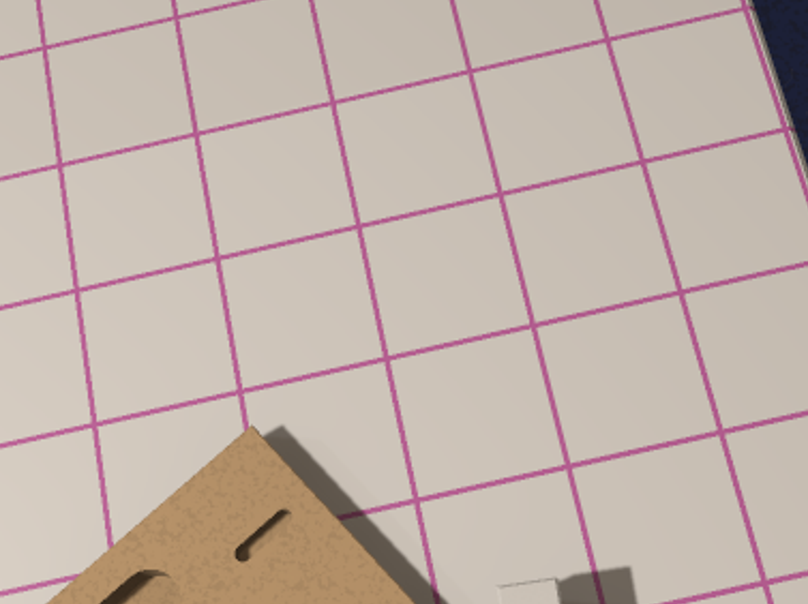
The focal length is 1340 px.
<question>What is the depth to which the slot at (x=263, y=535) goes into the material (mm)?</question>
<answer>6 mm.</answer>
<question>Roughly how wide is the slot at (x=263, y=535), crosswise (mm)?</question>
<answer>5 mm.</answer>
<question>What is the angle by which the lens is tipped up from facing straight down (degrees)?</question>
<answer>24°.</answer>
